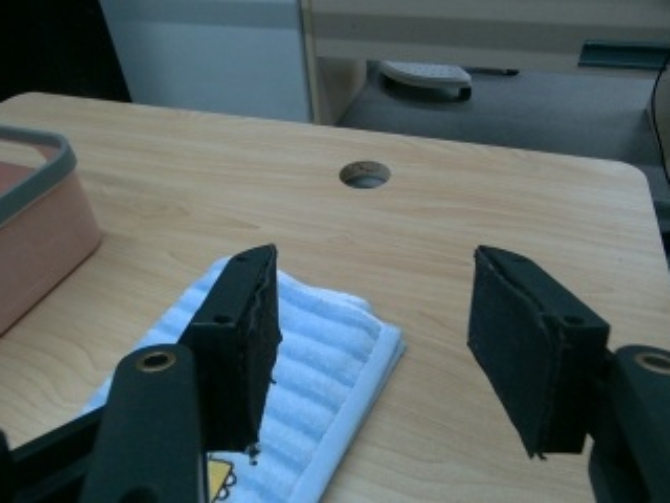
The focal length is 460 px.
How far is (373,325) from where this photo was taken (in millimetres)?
281

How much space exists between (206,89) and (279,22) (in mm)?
383

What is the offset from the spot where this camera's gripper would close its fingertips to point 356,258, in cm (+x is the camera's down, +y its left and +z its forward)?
(-0.1, -0.8, 24.0)

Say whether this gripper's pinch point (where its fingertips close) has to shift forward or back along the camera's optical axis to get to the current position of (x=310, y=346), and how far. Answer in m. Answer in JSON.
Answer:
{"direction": "forward", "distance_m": 0.160}

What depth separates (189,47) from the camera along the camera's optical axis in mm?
1510

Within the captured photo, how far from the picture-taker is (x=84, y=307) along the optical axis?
0.333 metres

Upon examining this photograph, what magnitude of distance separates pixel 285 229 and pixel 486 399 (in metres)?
0.207

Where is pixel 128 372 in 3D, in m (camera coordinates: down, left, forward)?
(0.017, 0.029, 0.064)

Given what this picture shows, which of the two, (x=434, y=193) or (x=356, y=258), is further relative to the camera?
(x=434, y=193)

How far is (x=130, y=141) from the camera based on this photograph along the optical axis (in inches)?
20.52

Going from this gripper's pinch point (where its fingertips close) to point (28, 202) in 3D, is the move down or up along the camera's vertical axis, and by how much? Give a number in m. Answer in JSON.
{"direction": "up", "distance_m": 0.039}

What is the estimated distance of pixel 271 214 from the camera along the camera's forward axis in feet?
1.315

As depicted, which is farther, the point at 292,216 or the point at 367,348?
the point at 292,216

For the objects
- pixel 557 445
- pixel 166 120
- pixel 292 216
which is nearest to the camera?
pixel 557 445

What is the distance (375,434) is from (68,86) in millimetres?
1517

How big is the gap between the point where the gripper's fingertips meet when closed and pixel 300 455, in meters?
0.151

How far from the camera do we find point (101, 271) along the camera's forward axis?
361 mm

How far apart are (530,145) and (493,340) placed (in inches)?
63.94

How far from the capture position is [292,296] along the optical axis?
0.299 m

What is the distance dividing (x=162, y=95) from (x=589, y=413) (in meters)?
1.833

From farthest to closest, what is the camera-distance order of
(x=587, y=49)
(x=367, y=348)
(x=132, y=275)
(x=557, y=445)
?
1. (x=587, y=49)
2. (x=132, y=275)
3. (x=367, y=348)
4. (x=557, y=445)

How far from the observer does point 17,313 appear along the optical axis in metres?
0.321

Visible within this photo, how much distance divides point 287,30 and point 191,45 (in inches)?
13.79

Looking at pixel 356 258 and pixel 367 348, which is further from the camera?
pixel 356 258

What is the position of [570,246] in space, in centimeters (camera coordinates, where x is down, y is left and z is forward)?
(-0.4, -18.1, 34.7)

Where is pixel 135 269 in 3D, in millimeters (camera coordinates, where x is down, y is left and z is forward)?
(14, 158, 360)

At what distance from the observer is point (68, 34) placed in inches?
50.51
